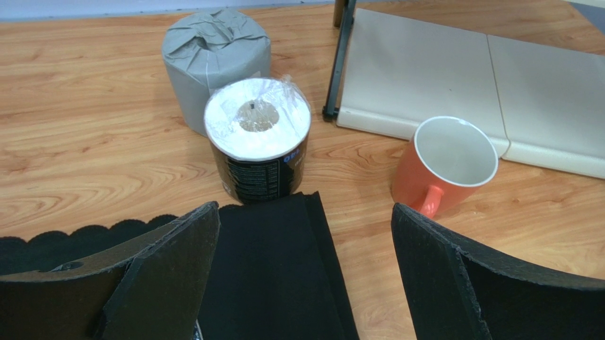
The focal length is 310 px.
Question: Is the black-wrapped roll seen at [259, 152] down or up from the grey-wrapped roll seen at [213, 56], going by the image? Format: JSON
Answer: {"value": "down"}

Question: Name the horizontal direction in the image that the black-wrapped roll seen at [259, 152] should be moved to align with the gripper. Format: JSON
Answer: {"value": "right"}

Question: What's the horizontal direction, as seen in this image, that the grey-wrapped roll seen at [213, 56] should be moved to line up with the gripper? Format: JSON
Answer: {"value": "right"}

